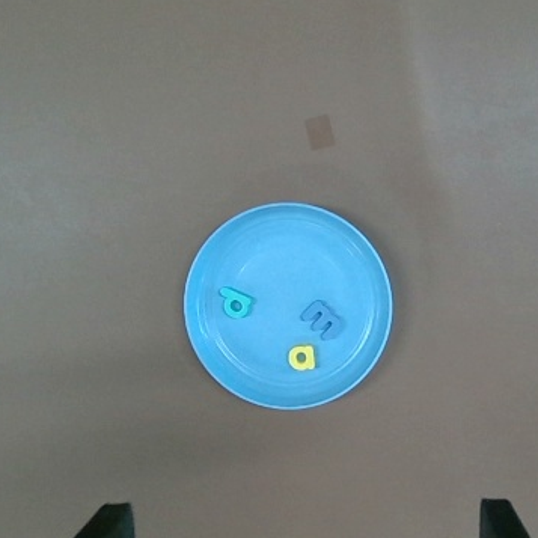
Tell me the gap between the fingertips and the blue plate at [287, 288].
about 418 mm
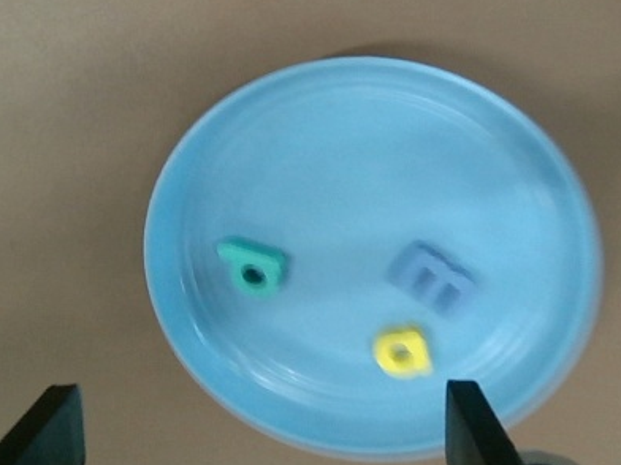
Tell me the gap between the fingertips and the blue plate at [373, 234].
about 130 mm
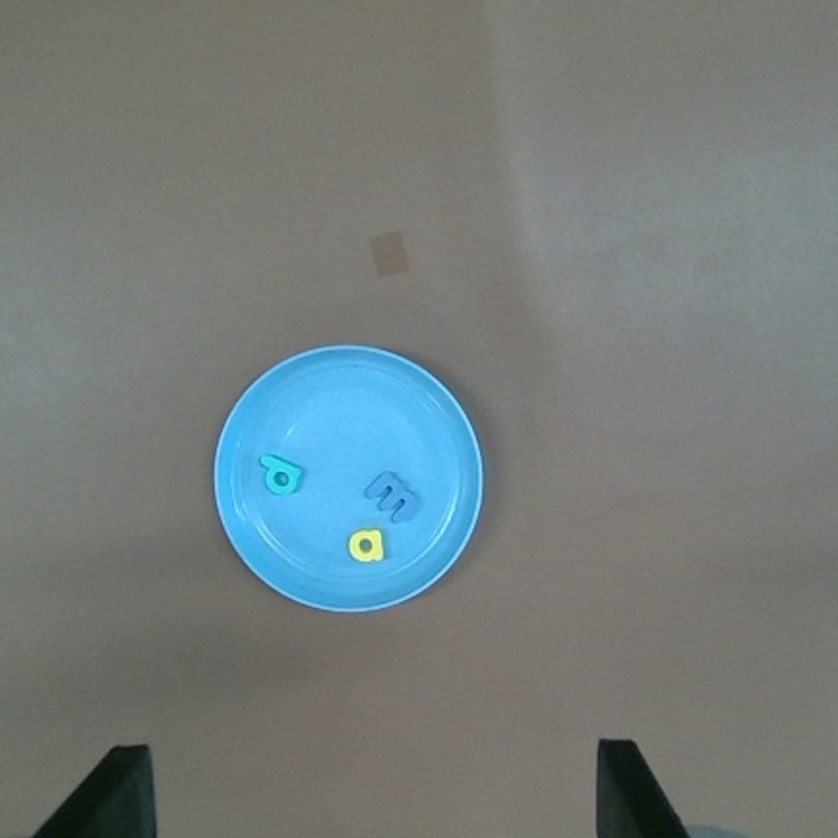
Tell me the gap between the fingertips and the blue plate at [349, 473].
about 417 mm
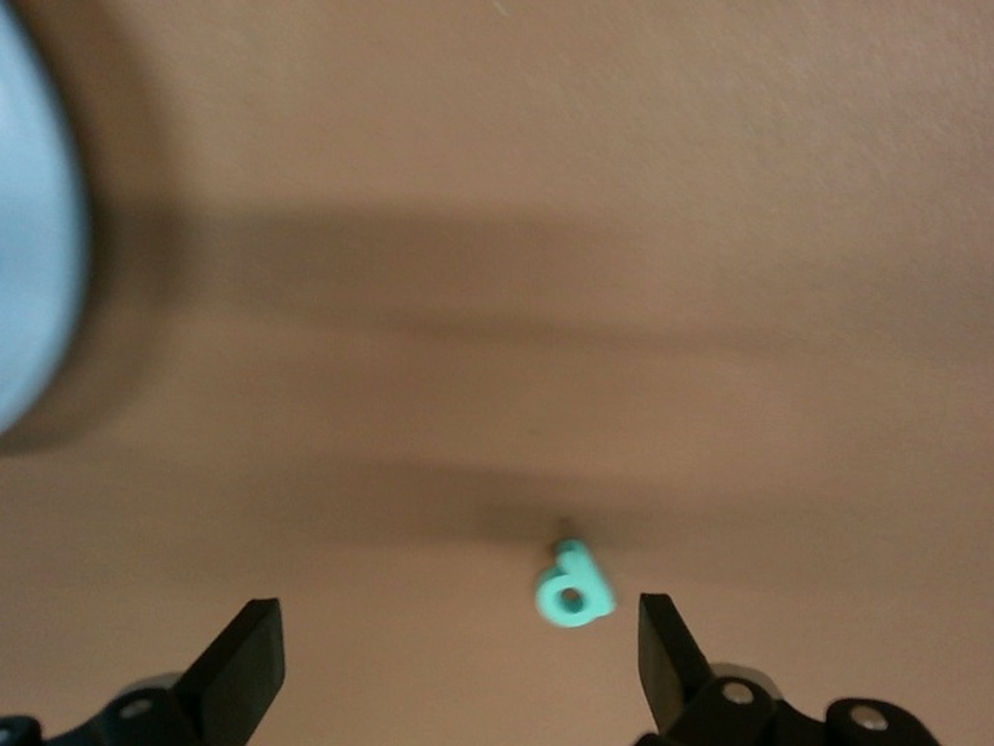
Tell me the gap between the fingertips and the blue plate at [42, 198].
about 175 mm
